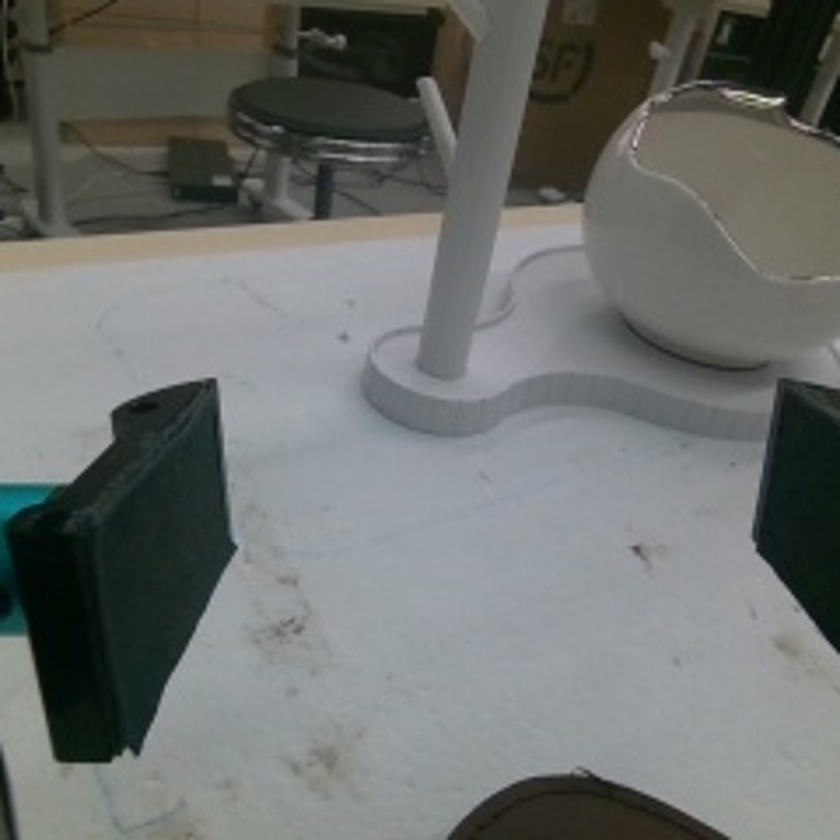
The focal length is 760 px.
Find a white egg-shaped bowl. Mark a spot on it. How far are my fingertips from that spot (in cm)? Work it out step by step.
Where the fingertips would meet: at (492, 470), depth ≈ 11.4 cm
White egg-shaped bowl: at (733, 278), depth ≈ 29.4 cm
Ahead = object depth − fingertip depth = 29.4 − 11.4 = 18.0 cm
Right of the fingertips ≈ 10.9 cm
Down from the fingertips ≈ -6.2 cm
Total distance = √(ahead² + right² + down²) = √(18.0² + 10.9² + (-6.2)²) = 21.9 cm
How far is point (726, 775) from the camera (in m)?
0.19
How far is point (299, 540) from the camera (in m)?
0.23
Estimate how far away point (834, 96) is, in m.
3.36
